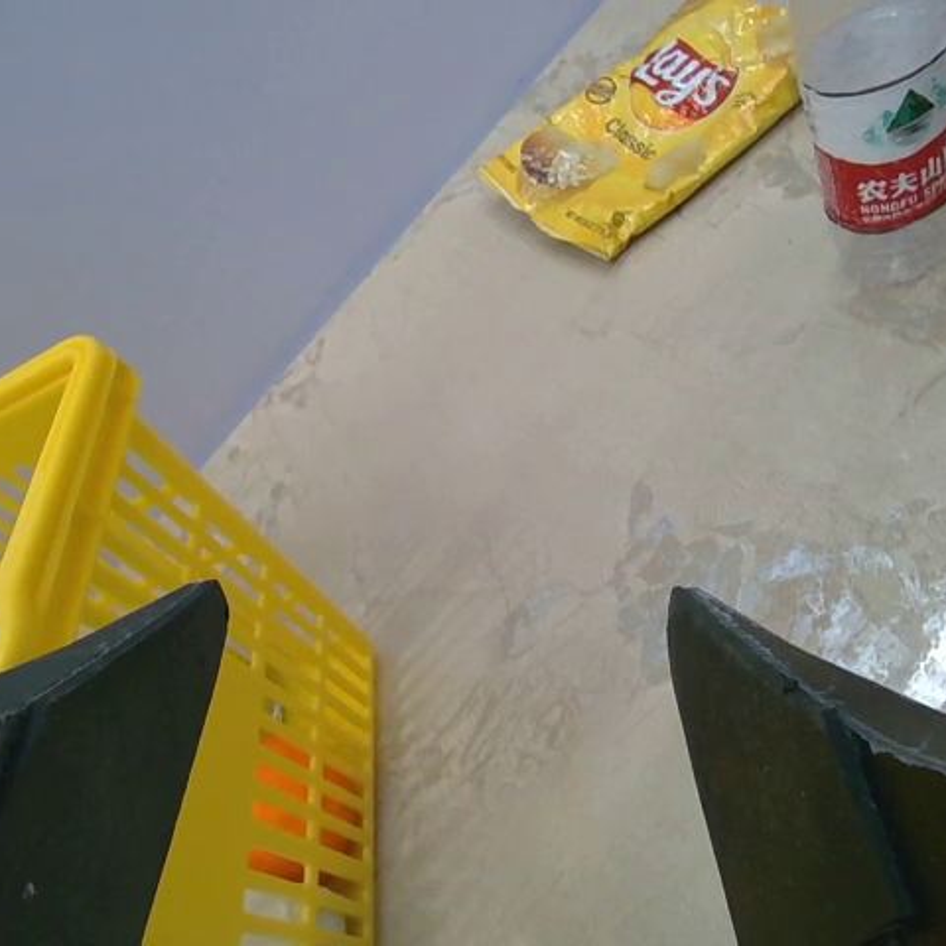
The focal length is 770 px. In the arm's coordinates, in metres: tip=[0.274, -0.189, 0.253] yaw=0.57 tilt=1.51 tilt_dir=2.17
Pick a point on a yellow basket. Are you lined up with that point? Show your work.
Yellow basket: at (24, 513)
Spot straight below the gripper: (743, 850)
Gap right in the picture ~ -0.153 m
Gap up in the picture ~ 0.069 m
Picture right, in the arm's axes = (cos(yaw), sin(yaw)) = (cos(0.57), sin(0.57)) = (0.842, 0.540)
Picture up, in the arm's axes = (-sin(yaw), cos(yaw)) = (-0.540, 0.842)
Move = gap right * picture right + gap up * picture up = -0.153 * (0.842, 0.540) + 0.069 * (-0.540, 0.842) = (-0.166, -0.025) m
Goal = tip + move = (0.274, -0.189) + (-0.166, -0.025) = (0.108, -0.214) m
Length of the move = sqrt((-0.166)**2 + (-0.025)**2) = 0.168 m
Lined up (within 0.02 m)? 0.168 >= 0.02, so no
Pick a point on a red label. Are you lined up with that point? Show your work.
Red label: at (870, 198)
Spot straight below the gripper: (743, 850)
Gap right in the picture ~ 0.137 m
Gap up in the picture ~ 0.262 m
Picture right, in the arm's axes = (cos(yaw), sin(yaw)) = (cos(0.57), sin(0.57)) = (0.842, 0.540)
Picture up, in the arm's axes = (-sin(yaw), cos(yaw)) = (-0.540, 0.842)
Move = gap right * picture right + gap up * picture up = 0.137 * (0.842, 0.540) + 0.262 * (-0.540, 0.842) = (-0.026, 0.295) m
Goal = tip + move = (0.274, -0.189) + (-0.026, 0.295) = (0.248, 0.106) m
Length of the move = sqrt((-0.026)**2 + 0.295**2) = 0.296 m
Lined up (within 0.02 m)? 0.296 >= 0.02, so no
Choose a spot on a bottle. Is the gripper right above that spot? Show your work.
Bottle: at (878, 67)
Spot straight below the gripper: (743, 850)
Gap right in the picture ~ 0.148 m
Gap up in the picture ~ 0.260 m
Picture right, in the arm's axes = (cos(yaw), sin(yaw)) = (cos(0.57), sin(0.57)) = (0.842, 0.540)
Picture up, in the arm's axes = (-sin(yaw), cos(yaw)) = (-0.540, 0.842)
Move = gap right * picture right + gap up * picture up = 0.148 * (0.842, 0.540) + 0.260 * (-0.540, 0.842) = (-0.016, 0.299) m
Goal = tip + move = (0.274, -0.189) + (-0.016, 0.299) = (0.258, 0.110) m
Length of the move = sqrt((-0.016)**2 + 0.299**2) = 0.299 m
Lined up (within 0.02 m)? 0.299 >= 0.02, so no
